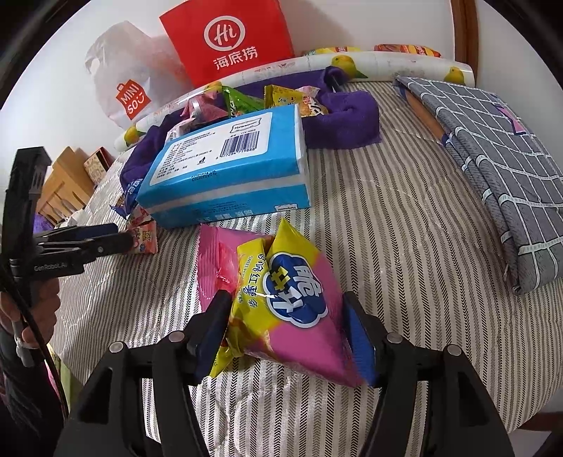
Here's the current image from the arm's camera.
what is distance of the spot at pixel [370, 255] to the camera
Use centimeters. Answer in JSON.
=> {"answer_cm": 14.3}
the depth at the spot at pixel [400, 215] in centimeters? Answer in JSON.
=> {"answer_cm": 15.4}
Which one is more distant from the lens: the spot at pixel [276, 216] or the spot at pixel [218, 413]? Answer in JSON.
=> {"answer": "spot at pixel [276, 216]"}
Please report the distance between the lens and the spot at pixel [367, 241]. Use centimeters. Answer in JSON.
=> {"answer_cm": 14.9}
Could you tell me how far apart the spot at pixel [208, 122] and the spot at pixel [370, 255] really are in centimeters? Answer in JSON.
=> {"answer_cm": 31.9}
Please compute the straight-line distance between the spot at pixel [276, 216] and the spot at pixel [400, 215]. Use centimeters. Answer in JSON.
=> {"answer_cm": 10.1}
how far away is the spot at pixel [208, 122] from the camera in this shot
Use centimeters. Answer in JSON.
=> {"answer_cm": 30.3}
